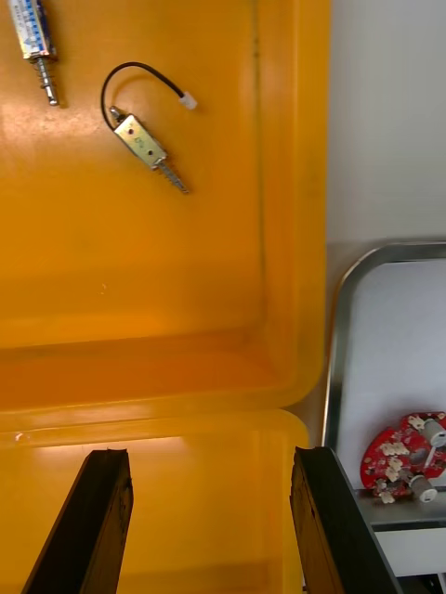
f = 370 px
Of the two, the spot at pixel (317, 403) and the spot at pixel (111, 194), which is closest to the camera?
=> the spot at pixel (111, 194)
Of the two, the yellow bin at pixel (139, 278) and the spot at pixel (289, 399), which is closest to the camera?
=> the spot at pixel (289, 399)
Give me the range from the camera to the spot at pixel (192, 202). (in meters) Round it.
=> 0.23 metres
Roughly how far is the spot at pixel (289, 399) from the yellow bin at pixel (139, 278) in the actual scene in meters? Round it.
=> 0.12 metres
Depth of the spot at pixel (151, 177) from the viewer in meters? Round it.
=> 0.23 metres
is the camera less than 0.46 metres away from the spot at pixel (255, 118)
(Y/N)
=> Y
